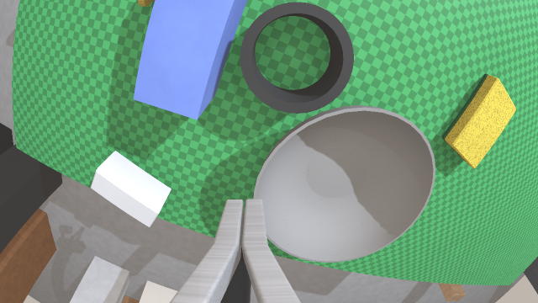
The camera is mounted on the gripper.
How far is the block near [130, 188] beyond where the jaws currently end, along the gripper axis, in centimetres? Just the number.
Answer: 13.8
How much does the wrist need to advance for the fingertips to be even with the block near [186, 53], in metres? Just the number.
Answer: 0.106
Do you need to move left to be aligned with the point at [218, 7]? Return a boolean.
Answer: true
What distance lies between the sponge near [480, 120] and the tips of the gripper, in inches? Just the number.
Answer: 12.3
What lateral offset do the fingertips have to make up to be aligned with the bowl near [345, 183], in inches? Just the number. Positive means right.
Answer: 4.2
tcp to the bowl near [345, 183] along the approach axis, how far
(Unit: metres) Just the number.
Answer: 0.171
